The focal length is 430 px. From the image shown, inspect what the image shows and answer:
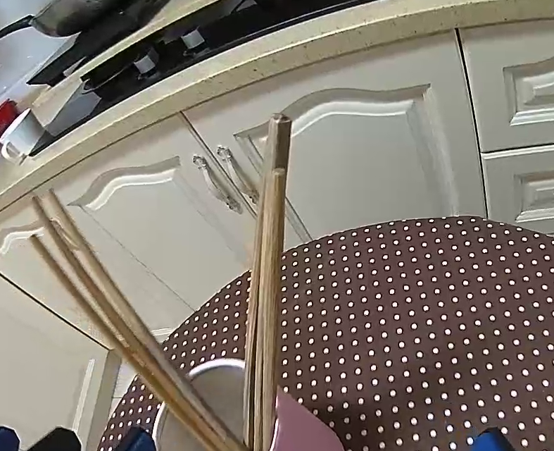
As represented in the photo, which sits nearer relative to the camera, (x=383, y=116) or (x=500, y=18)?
(x=500, y=18)

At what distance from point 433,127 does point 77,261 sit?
0.528 m

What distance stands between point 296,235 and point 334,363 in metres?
0.515

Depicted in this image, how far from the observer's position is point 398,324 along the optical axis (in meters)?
0.309

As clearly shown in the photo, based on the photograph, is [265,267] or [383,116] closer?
[265,267]

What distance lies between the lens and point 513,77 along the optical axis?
500 millimetres

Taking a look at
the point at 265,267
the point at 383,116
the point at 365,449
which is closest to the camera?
the point at 265,267

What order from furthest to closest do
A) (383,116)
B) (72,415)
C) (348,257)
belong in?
(72,415) > (383,116) > (348,257)

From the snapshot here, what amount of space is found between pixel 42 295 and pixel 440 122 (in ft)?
3.582

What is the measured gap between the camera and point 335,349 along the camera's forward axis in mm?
318

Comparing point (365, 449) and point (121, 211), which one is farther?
point (121, 211)

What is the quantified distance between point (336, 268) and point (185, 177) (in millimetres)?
435

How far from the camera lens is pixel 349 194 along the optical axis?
0.718m

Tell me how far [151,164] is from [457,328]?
578 millimetres

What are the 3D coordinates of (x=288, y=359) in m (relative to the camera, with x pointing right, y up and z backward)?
(0.008, -0.105, -0.332)

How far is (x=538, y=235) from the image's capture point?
303 millimetres

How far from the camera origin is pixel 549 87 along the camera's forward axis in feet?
1.628

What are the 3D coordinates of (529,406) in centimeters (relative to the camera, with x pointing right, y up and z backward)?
(16.1, -10.9, -22.5)

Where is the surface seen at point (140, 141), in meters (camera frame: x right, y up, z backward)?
(-0.221, 0.143, -0.678)

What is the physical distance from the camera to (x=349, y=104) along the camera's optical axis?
0.587m

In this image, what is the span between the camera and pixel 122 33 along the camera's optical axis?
2.188 feet

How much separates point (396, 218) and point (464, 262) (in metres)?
0.435

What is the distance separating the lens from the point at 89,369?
4.135 ft
